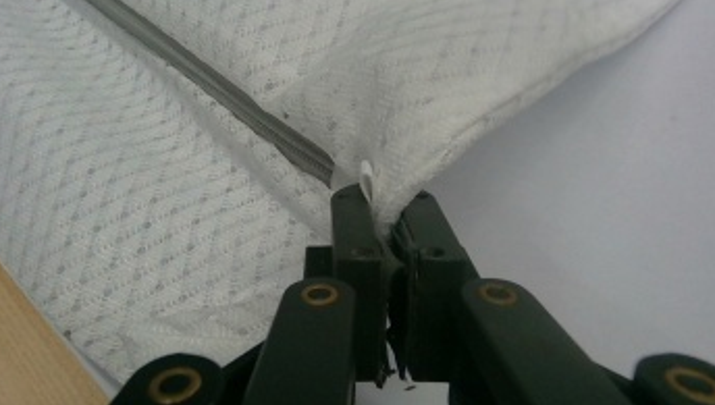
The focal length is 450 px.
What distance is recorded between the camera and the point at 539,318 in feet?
0.216

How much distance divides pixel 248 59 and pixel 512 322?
135 mm

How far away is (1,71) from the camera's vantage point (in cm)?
17.2

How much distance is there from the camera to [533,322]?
0.065 meters

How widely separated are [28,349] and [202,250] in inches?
2.80

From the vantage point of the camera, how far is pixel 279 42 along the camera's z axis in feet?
0.532

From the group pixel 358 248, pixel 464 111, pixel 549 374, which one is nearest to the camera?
pixel 549 374

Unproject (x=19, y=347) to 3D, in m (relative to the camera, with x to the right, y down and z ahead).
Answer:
(-0.114, 0.049, 0.148)

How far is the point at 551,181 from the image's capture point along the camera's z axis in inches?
5.88

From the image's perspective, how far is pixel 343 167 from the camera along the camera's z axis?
0.125 meters

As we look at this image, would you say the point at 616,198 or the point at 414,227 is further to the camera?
the point at 616,198

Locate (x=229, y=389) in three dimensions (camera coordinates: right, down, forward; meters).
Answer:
(-0.017, 0.024, 0.058)

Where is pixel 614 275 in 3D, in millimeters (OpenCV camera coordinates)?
(77, 22, 138)

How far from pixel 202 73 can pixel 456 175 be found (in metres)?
0.100

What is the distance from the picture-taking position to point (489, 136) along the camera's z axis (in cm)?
15.7

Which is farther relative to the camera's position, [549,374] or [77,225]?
[77,225]

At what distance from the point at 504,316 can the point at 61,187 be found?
0.156 meters

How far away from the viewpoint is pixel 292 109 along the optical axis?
0.146 m

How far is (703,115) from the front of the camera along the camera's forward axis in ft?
0.509

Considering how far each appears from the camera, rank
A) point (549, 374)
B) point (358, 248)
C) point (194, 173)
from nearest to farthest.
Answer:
point (549, 374), point (358, 248), point (194, 173)

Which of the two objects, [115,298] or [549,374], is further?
[115,298]

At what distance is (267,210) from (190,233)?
2.6 centimetres

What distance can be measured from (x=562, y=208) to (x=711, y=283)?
1.77 inches
